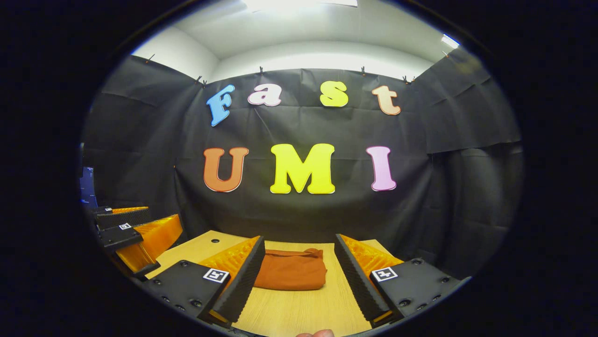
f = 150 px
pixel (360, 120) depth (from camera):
86 centimeters
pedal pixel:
pedal not visible
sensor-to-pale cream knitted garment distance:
pale cream knitted garment not found
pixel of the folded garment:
(291, 275)
